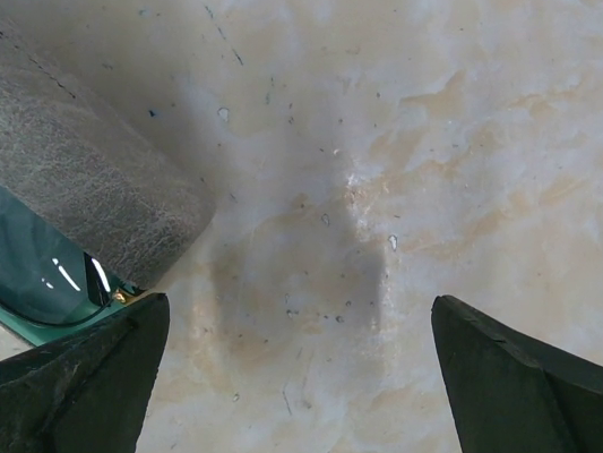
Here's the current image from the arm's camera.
1. I want to know how far the spot at pixel (39,170) is from the camera. Roughly is fine.
Roughly 3 inches.
2. Estimate how far from the lens the spot at pixel (169,402) is. Roughly is fine.
Close to 7 inches.
3. Please verify whether the lens is less than 4 inches from the spot at pixel (386,221). Reply YES or NO.
NO
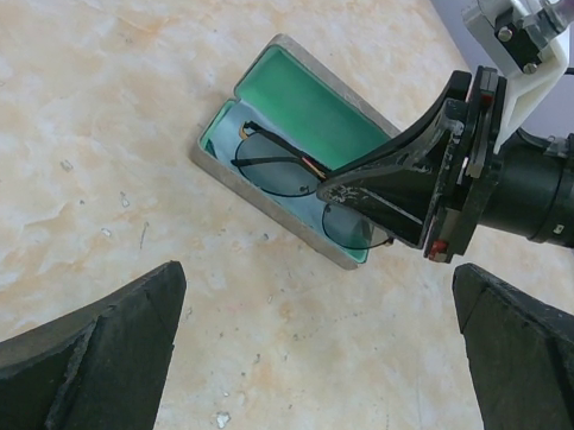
4. I want to know how far the spot at pixel (241,5) is from the camera. Roughly is fine.
Roughly 18 inches.
5. Estimate how far from the lens the spot at pixel (563,113) is. Roughly is fine.
Close to 26 inches.
6. Please verify whether the lens is less than 30 inches from the spot at pixel (347,263). Reply YES or NO.
YES
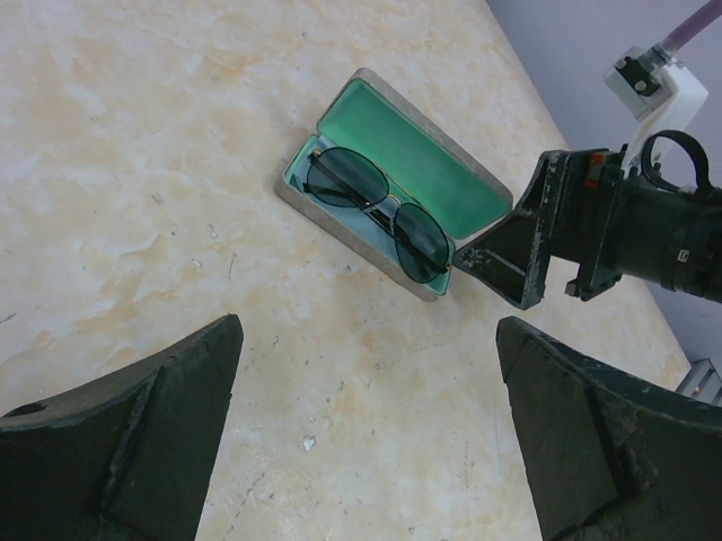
7. I want to know how far the spot at pixel (616,424) is from the camera. Roughly is fine.
Roughly 3 inches.
8. Estimate how far from the lens the spot at pixel (207,25) is. Roughly is fine.
Close to 14 inches.
9. Please verify whether the lens is less than 10 inches from the spot at pixel (228,105). Reply YES or NO.
NO
